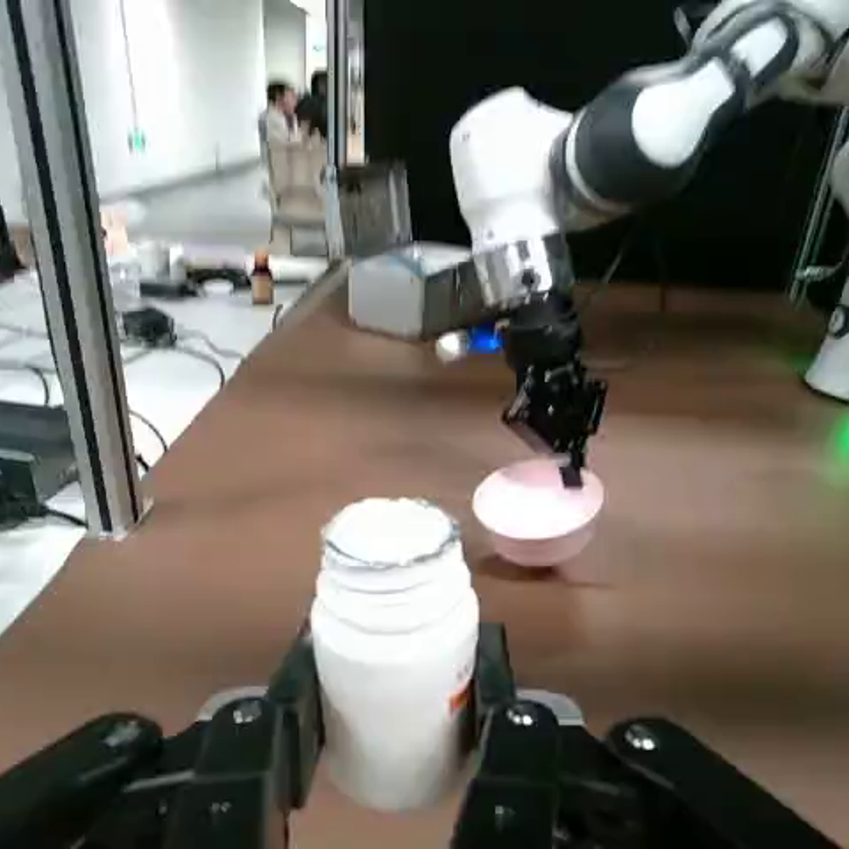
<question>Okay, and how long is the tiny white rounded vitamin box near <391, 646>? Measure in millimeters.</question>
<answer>61 millimeters</answer>
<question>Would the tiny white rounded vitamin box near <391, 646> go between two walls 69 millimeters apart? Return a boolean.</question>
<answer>true</answer>
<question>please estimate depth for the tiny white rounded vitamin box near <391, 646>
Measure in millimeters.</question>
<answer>123 millimeters</answer>
